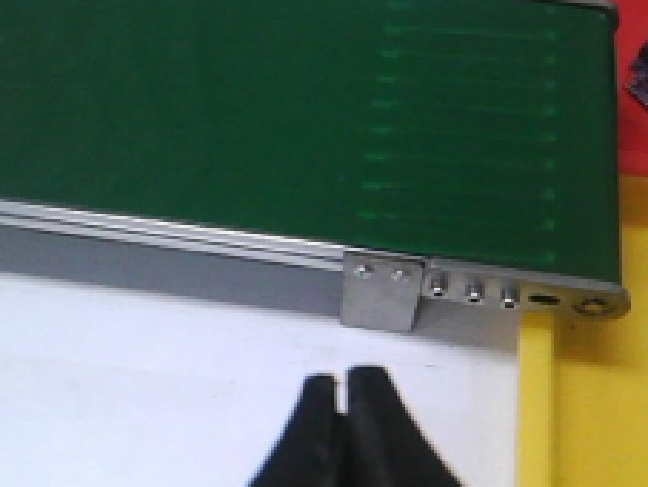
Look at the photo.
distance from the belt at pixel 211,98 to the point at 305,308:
109 mm
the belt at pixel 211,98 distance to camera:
363 mm
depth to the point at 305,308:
392 mm
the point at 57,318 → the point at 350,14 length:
201 mm
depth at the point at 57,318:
392 mm
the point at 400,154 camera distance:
347 mm
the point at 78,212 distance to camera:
336 mm
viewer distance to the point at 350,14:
386 mm
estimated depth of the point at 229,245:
335 mm
